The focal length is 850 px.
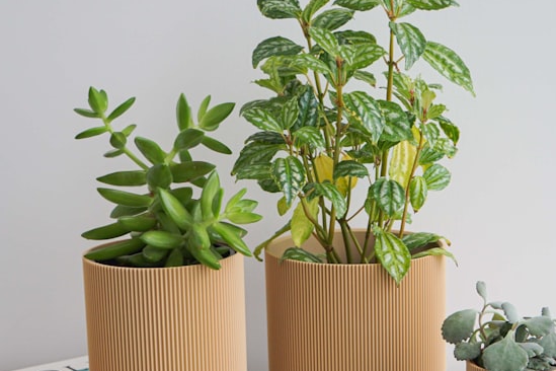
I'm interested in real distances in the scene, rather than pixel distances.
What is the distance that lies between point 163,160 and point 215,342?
180mm

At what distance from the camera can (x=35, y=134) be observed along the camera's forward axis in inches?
43.6

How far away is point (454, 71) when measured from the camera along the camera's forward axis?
83 cm

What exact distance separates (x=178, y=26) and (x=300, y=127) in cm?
28

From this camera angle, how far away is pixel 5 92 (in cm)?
110

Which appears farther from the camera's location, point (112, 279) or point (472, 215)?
point (472, 215)

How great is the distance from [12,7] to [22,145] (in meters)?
0.17

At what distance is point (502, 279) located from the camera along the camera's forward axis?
1.06 meters

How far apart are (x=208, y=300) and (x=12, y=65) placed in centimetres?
47

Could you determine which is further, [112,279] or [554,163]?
[554,163]

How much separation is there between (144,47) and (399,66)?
32 centimetres

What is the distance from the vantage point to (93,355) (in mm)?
835

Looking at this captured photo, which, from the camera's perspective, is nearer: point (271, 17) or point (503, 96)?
point (271, 17)

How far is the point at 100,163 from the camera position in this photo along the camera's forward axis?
1103 mm

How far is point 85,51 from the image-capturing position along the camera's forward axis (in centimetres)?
109

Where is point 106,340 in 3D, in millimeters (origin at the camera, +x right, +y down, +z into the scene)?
(-160, 145, 810)

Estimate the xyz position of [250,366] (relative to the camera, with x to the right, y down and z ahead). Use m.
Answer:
(-0.04, 0.24, 1.13)

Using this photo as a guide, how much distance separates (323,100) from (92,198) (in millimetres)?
357

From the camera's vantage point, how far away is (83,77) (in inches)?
43.0

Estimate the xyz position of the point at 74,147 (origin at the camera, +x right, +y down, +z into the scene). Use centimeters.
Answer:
(-25, -5, 111)

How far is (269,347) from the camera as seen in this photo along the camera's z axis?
0.94 meters
